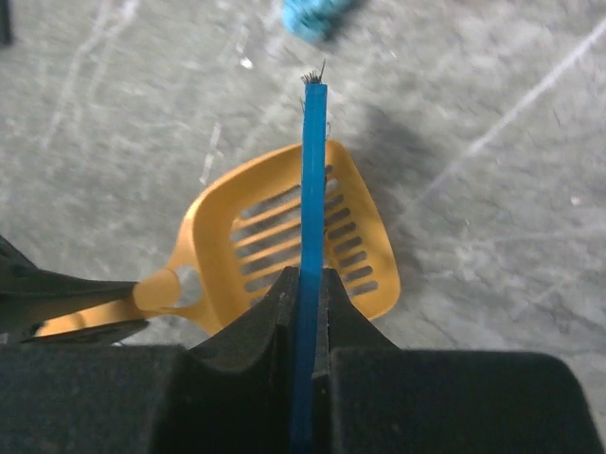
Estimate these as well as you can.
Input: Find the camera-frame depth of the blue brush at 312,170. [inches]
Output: 5 in.
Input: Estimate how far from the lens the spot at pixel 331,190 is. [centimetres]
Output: 22 cm.
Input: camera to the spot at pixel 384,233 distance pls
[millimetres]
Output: 212 mm.
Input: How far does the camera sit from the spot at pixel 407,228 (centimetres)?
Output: 22 cm.
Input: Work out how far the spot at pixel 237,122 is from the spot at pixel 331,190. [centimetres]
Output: 9 cm.
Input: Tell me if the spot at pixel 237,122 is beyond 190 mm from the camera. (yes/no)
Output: Yes.
